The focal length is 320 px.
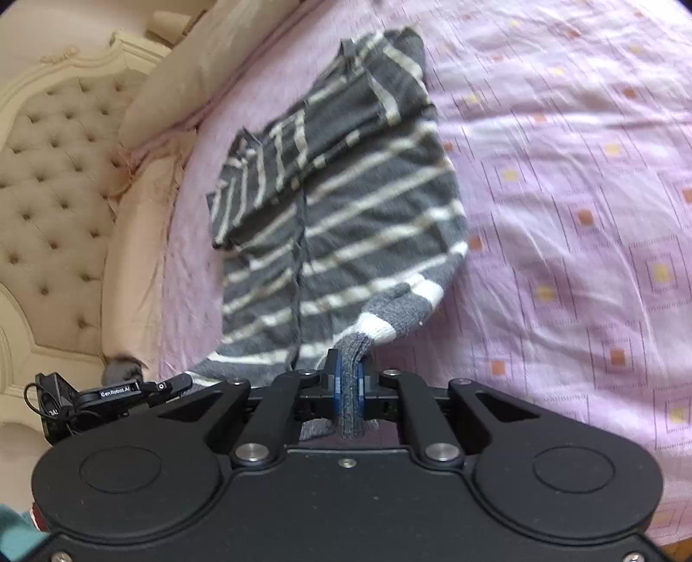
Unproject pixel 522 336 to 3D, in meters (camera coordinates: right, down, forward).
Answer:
(0.102, 0.032, 0.172)

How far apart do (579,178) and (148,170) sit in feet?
3.335

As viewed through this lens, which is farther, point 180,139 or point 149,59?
point 149,59

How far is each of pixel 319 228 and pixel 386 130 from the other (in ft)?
0.375

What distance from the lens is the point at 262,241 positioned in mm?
378

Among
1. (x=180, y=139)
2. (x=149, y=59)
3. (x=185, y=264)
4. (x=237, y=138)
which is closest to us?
(x=237, y=138)

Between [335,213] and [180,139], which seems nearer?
[335,213]

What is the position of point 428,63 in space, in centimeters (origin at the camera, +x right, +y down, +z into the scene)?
(7.8, -21.8, 26.5)

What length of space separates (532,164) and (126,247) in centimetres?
90.4

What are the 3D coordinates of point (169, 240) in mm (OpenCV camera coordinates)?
(-448, -101, 709)

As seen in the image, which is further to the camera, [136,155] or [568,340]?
[136,155]

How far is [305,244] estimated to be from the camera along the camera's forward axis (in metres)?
0.318

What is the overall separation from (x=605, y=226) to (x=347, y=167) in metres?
0.234

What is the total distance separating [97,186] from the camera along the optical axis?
0.896 metres

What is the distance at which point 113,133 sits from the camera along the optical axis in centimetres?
95.4

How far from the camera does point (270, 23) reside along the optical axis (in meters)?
0.561

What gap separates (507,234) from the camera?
191 mm

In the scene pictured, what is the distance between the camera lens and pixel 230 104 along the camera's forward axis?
65.3 centimetres

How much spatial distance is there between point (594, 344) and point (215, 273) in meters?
0.465

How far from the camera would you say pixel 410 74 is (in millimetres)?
263

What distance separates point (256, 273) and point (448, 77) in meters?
0.293

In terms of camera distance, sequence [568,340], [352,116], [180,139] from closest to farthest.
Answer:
1. [568,340]
2. [352,116]
3. [180,139]

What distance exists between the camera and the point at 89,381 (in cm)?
75.4
